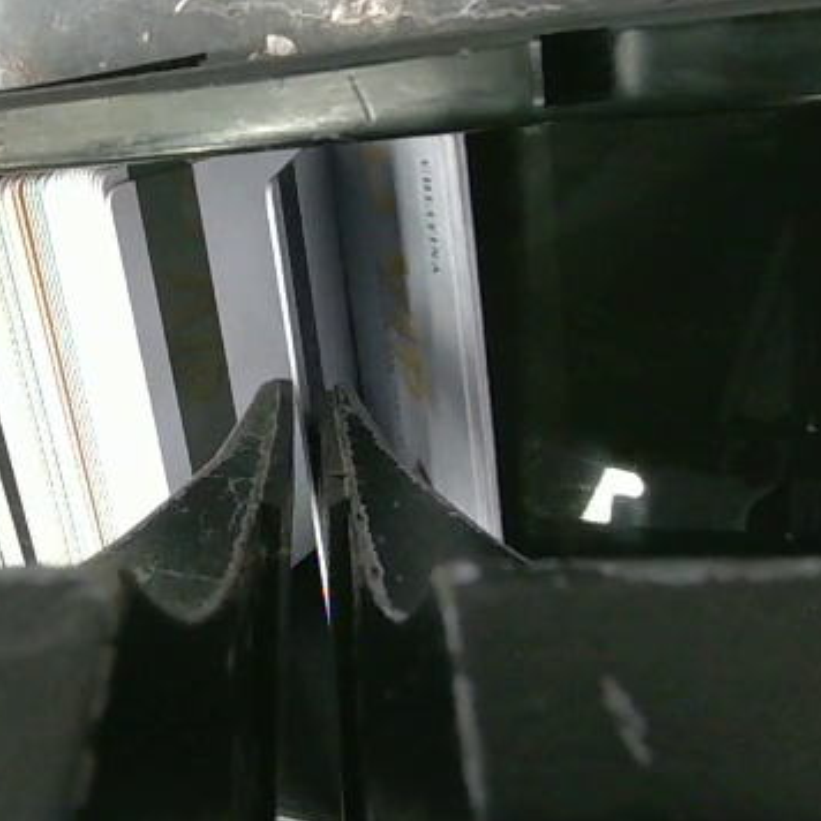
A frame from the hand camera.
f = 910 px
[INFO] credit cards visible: Yes
